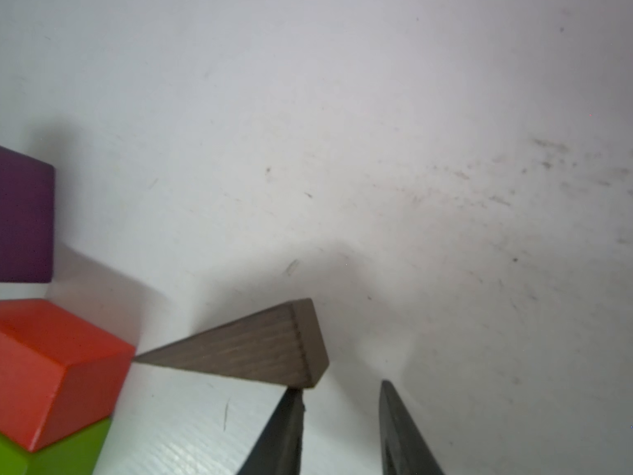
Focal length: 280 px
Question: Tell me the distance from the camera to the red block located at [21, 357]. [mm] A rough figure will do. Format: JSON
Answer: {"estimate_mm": 104}

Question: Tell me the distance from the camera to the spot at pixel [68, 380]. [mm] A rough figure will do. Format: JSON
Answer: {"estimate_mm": 103}

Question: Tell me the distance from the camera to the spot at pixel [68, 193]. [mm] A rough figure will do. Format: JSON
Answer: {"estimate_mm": 149}

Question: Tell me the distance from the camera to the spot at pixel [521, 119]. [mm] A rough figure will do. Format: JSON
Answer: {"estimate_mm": 110}

